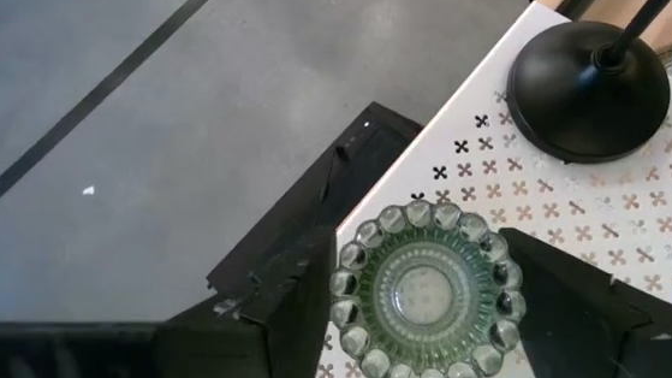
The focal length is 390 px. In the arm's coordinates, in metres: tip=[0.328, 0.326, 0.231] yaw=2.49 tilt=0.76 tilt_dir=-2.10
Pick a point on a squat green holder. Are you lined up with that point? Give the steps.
Squat green holder: at (428, 296)
Going straight down, the gripper lands at: (419, 254)
Gap right in the image ≈ 0.003 m
Gap up in the image ≈ -0.013 m
Image right, in the arm's axes = (cos(yaw), sin(yaw)) = (cos(2.49), sin(2.49)) = (-0.795, 0.606)
Image up, in the arm's axes = (-sin(yaw), cos(yaw)) = (-0.606, -0.795)
Move = gap right · image right + gap up · image up = 0.003 · (-0.795, 0.606) + (-0.013) · (-0.606, -0.795) = (0.005, 0.012) m
Target = tip + move = (0.328, 0.326) + (0.005, 0.012) = (0.333, 0.338) m
Distance to move = √(0.005² + 0.012²) = 0.013 m
Lined up (within 0.02 m)? 0.013 < 0.02, so yes
